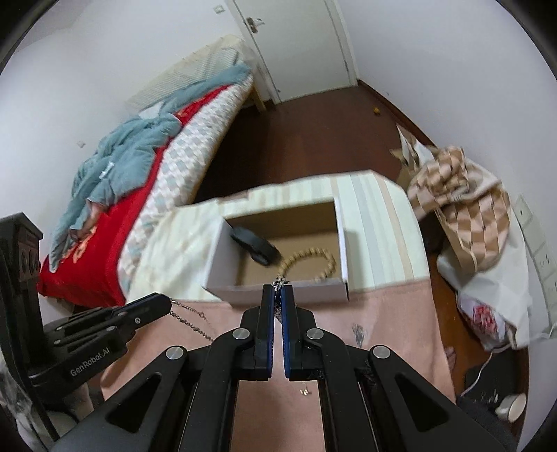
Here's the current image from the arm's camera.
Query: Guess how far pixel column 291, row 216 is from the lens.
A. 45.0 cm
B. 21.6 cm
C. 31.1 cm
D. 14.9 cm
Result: C
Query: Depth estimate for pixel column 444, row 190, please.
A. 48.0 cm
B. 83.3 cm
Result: A
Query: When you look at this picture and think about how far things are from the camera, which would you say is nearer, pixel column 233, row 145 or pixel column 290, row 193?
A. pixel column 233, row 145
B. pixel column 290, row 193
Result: B
